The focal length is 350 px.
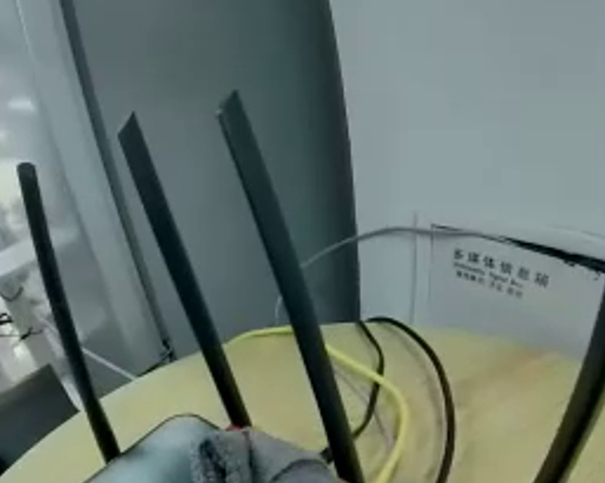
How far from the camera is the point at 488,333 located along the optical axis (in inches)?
13.89

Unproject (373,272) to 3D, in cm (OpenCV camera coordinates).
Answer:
(9.5, 3.9, 48.2)

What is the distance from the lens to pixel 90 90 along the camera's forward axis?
31.9 centimetres

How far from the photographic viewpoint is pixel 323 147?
0.67 m

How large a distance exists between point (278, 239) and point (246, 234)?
38.7 cm

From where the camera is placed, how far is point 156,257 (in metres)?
0.39

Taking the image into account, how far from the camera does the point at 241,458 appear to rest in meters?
0.10

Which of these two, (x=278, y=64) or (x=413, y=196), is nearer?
(x=413, y=196)

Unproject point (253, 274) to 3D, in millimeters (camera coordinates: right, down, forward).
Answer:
(-74, 48, 538)

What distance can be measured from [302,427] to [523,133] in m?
0.31

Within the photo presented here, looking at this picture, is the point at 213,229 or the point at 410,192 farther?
the point at 213,229

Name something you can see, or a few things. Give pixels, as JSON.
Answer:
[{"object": "grey cloth", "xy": [250, 465]}]

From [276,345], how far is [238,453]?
0.25 m

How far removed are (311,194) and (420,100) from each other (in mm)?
306

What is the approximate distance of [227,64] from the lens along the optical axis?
0.47 metres

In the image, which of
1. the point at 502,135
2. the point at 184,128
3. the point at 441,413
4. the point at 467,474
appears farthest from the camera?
the point at 184,128

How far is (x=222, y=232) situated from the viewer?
481 mm

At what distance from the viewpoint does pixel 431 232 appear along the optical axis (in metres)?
0.40
